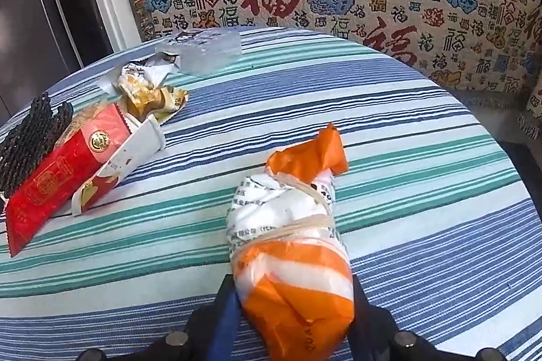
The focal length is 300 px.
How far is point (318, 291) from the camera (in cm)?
9.3
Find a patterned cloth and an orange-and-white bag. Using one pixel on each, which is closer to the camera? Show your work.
Patterned cloth: at (441, 230), depth ≈ 14.4 cm
Orange-and-white bag: at (288, 253), depth ≈ 10.1 cm
Depths: 10.1 < 14.4
Answer: orange-and-white bag
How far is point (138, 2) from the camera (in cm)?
46.5
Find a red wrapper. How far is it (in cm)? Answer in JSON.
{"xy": [86, 151], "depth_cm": 15.3}
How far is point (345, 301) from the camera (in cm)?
9.4
